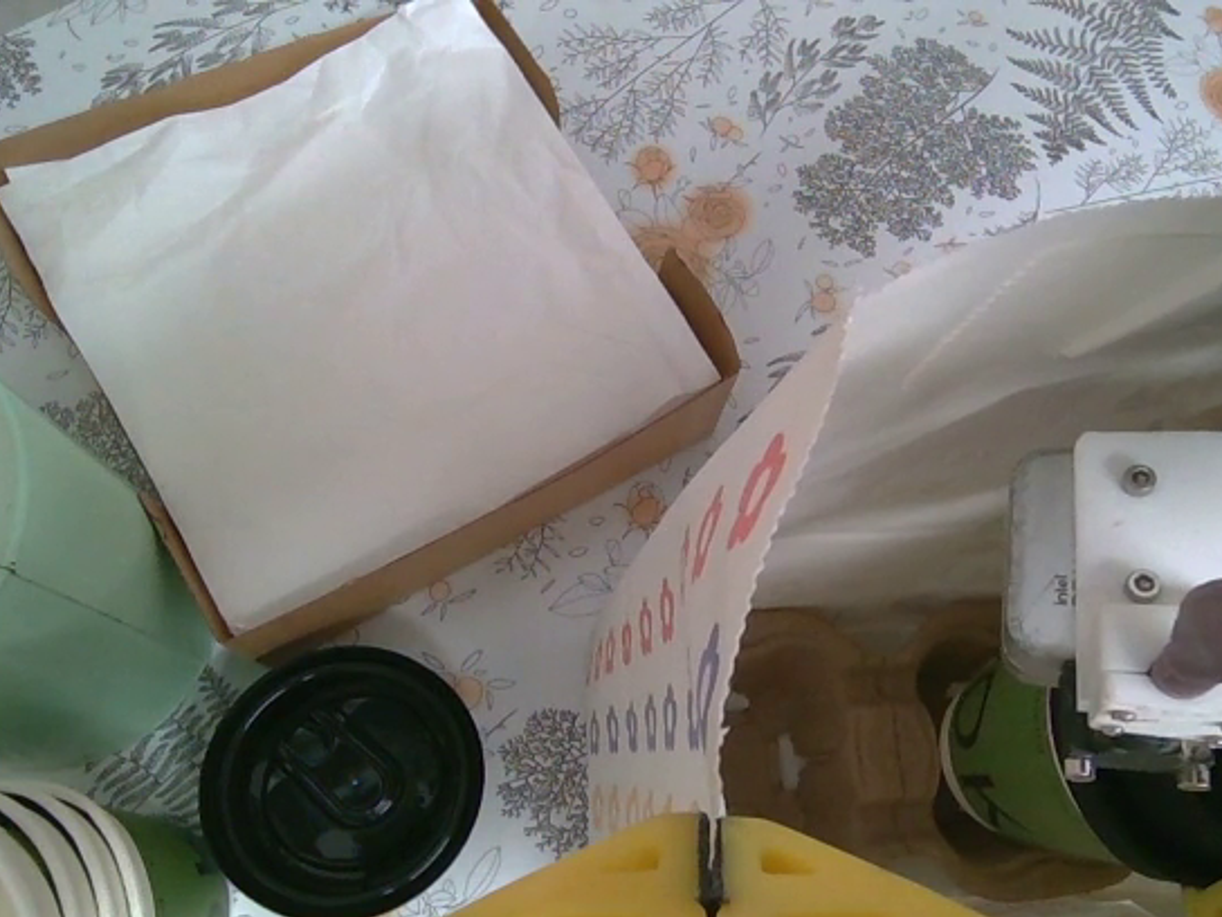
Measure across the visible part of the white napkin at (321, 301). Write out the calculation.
Physical span ≈ 19.4 cm
Endpoints: (120, 412), (577, 162)
Span in the image = √((577 - 120)² + (412 - 162)²) = 521 px
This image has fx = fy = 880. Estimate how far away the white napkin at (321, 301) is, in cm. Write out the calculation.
Distance = focal length · physical span / span in the image = 880 · 19.4 / 521 = 32.8 cm
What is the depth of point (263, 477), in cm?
30.5
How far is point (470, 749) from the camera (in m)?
0.304
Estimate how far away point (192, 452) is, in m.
0.305
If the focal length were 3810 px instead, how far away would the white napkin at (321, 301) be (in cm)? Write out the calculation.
Distance = focal length · physical span / span in the image = 3810 · 19.4 / 521 = 141.9 cm
